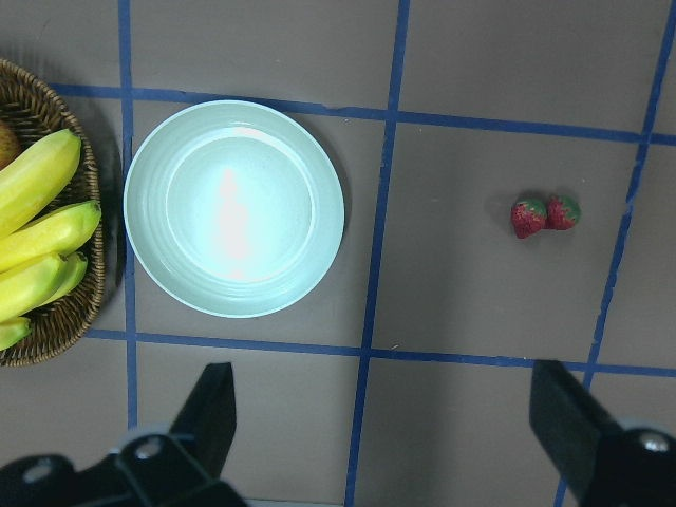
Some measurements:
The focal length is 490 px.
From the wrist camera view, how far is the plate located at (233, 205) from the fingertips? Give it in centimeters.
33.3
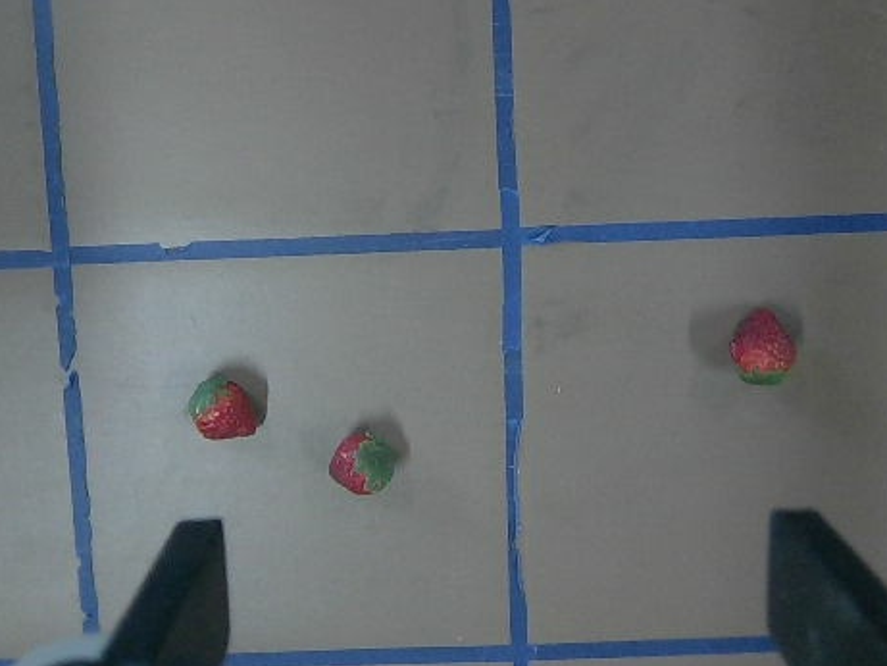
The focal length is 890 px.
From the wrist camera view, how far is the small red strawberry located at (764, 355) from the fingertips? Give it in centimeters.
34.0
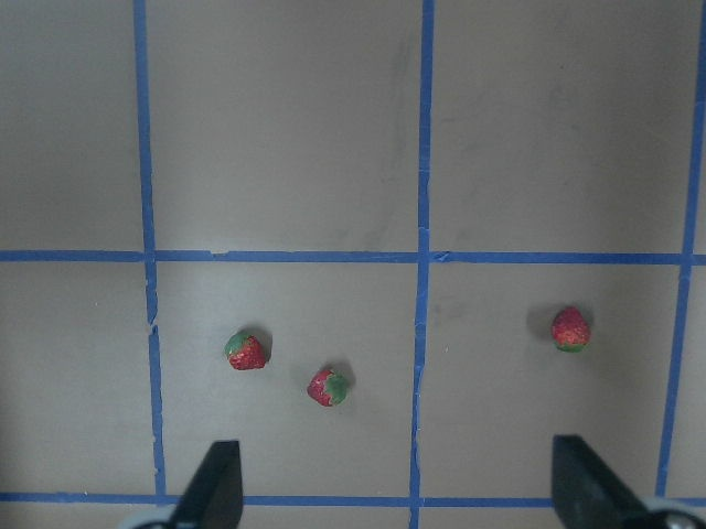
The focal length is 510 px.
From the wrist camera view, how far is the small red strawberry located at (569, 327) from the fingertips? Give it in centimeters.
33.2
